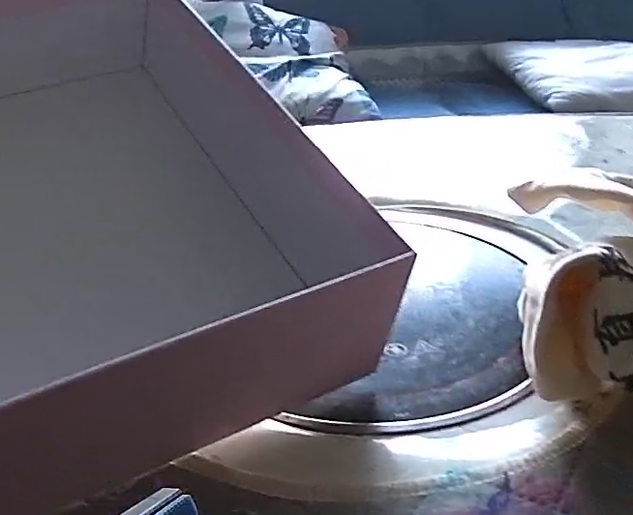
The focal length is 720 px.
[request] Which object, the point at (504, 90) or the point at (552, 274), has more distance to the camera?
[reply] The point at (504, 90).
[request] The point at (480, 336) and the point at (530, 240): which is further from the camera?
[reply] The point at (530, 240).
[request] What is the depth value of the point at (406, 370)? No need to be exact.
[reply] 38 cm.
